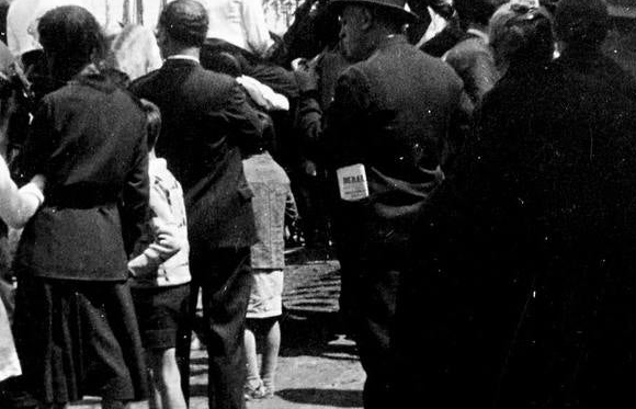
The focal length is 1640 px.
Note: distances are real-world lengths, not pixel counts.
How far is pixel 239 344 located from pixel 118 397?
2.76 feet

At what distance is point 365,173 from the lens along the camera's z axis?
6.72 m

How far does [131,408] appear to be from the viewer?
9.00 m

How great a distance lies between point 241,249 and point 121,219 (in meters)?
0.78

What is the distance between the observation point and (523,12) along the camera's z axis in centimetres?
665

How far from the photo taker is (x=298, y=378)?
9.55 meters

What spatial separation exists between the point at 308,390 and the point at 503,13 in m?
2.61

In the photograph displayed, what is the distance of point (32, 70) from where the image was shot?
7256mm

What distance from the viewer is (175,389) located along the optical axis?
22.6ft

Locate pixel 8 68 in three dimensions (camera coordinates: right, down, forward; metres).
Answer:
(-1.60, -0.70, 8.39)

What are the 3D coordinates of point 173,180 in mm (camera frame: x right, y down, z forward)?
(-616, -103, 6971)

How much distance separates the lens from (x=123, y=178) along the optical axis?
655cm

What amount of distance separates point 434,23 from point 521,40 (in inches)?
258

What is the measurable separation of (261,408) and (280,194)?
3.75ft

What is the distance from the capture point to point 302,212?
11.5 metres

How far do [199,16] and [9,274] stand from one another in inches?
84.8

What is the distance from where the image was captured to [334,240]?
7.00 meters

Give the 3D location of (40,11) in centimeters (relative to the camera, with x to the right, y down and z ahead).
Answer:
(-155, -107, 906)
